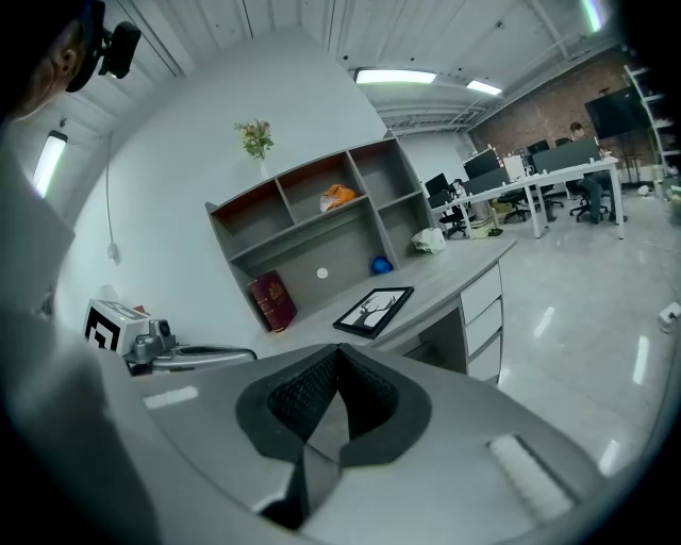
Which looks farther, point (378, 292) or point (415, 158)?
point (415, 158)

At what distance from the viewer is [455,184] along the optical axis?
258.2cm

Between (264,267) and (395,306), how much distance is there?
23.26 inches

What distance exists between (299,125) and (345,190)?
495mm

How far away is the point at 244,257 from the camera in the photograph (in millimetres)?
620

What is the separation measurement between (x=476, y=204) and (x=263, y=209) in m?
3.401

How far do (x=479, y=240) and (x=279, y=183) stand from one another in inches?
32.57

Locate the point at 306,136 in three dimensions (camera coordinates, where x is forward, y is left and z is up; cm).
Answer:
(67.0, 17.4, 65.9)

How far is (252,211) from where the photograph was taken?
66.4 centimetres

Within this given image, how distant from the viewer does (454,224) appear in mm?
3472

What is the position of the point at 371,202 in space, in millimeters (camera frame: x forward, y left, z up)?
(615, -122, 261)

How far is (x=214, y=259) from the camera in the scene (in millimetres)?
654

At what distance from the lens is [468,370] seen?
44.4 cm

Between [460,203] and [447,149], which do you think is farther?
[447,149]

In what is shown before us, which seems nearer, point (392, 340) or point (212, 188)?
point (392, 340)

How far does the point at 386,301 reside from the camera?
17.16 inches

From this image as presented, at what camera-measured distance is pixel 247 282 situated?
0.631 m

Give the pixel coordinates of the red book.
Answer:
(271,301)
